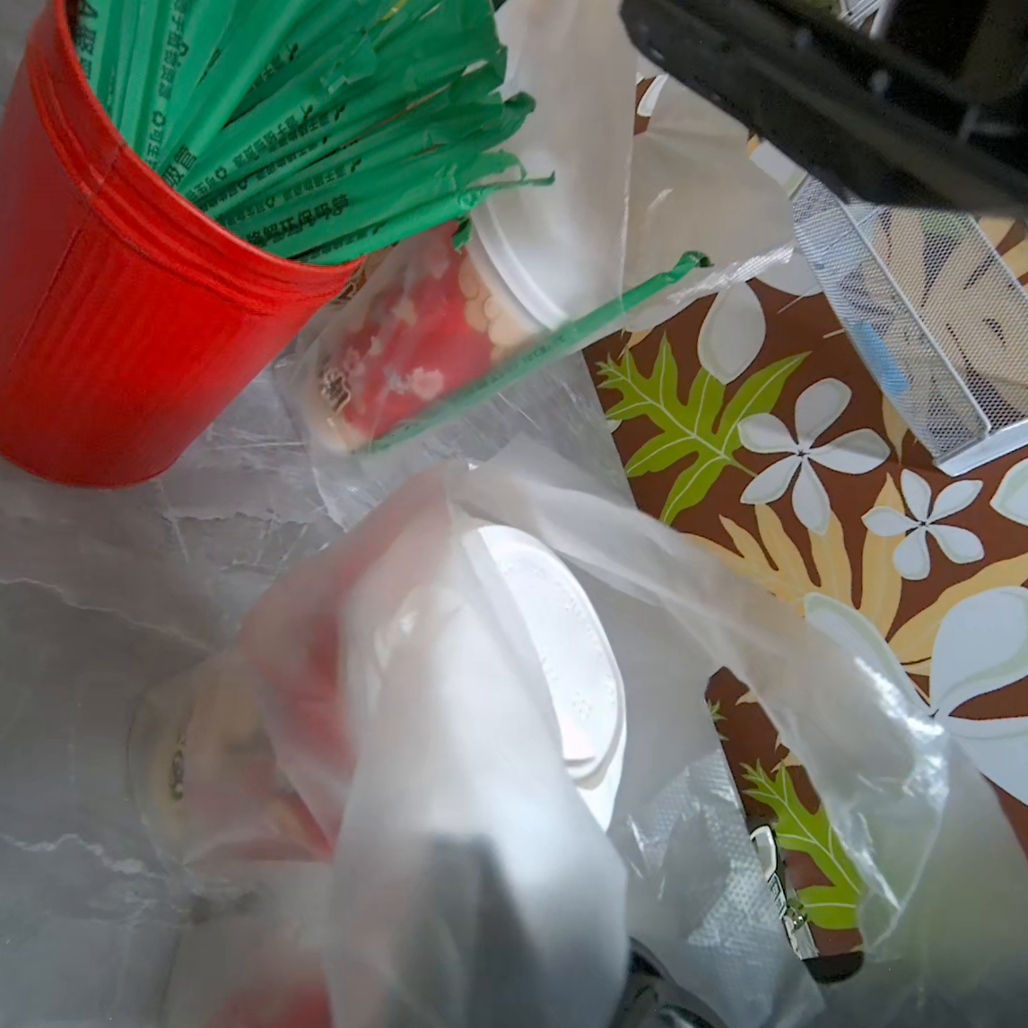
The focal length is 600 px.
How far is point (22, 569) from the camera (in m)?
0.238
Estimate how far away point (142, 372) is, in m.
0.209
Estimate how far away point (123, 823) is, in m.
0.233
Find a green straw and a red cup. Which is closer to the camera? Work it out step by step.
Green straw: pixel (573, 334), depth ~ 28.4 cm
Red cup: pixel (113, 316), depth ~ 18.9 cm
Compare the depths: 18.9 < 28.4
Closer: red cup
